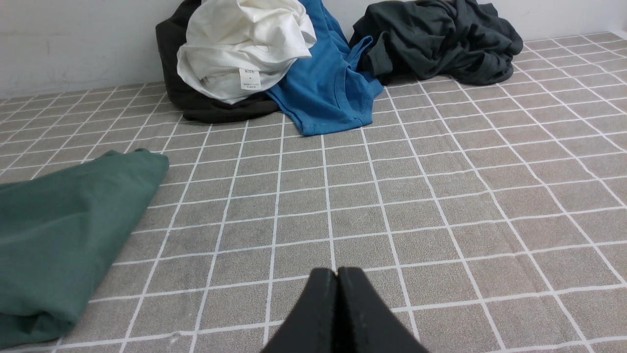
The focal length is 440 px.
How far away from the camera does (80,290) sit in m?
0.318

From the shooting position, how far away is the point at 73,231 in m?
0.347

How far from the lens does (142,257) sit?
37.9 cm

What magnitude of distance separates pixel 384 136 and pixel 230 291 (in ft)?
0.875

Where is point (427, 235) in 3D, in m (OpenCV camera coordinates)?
(0.085, 0.042, 0.363)

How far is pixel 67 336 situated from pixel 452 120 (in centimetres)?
43.4

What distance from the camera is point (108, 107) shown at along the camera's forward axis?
695 millimetres

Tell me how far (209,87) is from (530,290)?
45.8 centimetres

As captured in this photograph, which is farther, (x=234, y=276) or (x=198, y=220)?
(x=198, y=220)

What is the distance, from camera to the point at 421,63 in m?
0.615

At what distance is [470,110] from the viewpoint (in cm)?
54.2

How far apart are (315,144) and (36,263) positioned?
29.7 centimetres

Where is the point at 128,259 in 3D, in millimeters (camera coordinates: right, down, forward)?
(-165, 64, 378)

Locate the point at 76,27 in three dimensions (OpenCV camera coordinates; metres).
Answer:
(-0.403, -0.257, 0.729)

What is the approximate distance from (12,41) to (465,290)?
81.0 cm

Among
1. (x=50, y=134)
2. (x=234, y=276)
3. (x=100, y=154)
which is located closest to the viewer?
(x=234, y=276)

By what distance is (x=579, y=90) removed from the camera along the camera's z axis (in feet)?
1.812

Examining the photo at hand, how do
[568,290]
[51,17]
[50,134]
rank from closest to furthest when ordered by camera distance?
1. [568,290]
2. [50,134]
3. [51,17]

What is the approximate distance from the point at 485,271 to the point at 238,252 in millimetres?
194

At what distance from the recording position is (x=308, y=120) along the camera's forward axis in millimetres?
563

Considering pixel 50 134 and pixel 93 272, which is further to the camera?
pixel 50 134

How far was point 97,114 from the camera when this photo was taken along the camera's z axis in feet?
2.214

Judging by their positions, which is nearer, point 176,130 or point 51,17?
point 176,130
